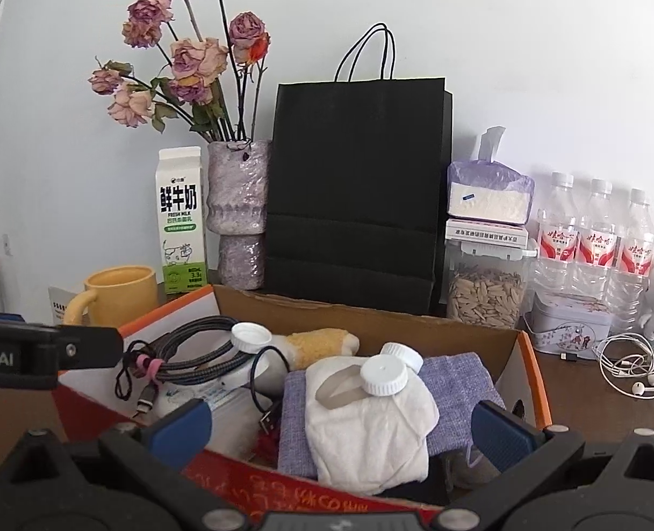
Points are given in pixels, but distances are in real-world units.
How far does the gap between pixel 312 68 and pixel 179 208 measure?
323 mm

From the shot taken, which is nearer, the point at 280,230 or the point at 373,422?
the point at 373,422

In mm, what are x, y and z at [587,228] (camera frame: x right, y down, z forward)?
(365, -61, 477)

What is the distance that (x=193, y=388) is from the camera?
0.904 feet

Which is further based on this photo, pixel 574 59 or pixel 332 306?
pixel 574 59

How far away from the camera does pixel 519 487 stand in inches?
2.30

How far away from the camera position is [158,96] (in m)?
0.611

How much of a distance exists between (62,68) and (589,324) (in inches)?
55.87

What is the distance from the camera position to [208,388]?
0.909 feet

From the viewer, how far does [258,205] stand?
0.607m

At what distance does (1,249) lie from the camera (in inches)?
50.71

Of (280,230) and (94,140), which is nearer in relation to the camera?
(280,230)

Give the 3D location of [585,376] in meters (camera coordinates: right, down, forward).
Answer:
(0.301, 0.122, 0.381)

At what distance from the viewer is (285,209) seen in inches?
23.06

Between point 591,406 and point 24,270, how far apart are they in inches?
66.39

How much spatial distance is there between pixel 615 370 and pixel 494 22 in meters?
0.523

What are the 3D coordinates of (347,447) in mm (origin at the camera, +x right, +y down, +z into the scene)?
(11, 100, 204)

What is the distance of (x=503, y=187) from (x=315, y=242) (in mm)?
271

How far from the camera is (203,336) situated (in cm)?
36.1

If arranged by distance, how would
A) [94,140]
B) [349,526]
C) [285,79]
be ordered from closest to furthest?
1. [349,526]
2. [285,79]
3. [94,140]

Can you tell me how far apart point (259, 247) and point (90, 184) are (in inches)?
24.97

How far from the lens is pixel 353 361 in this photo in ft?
0.877

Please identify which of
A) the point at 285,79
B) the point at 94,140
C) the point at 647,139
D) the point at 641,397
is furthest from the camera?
the point at 94,140
